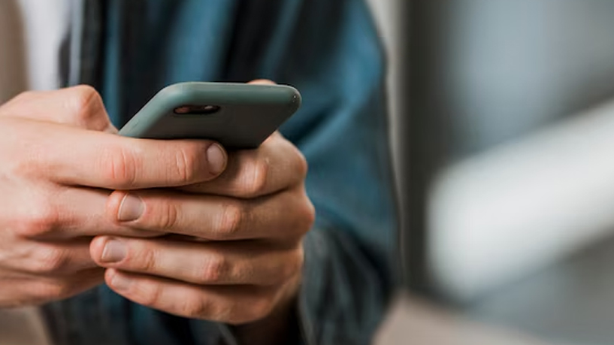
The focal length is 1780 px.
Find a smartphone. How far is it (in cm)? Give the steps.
Location: (216, 114)
Opposite edges: (119, 129), (297, 108)
Span in the image = sqrt((297 - 119)^2 + (129 - 108)^2) = 179 px
True span ≈ 7.8 cm
Distance = focal length * true span / span in the image = 1780 * 7.8 / 179 = 77.6 cm
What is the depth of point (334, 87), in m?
1.111
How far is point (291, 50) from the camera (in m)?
1.109
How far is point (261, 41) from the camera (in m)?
1.106
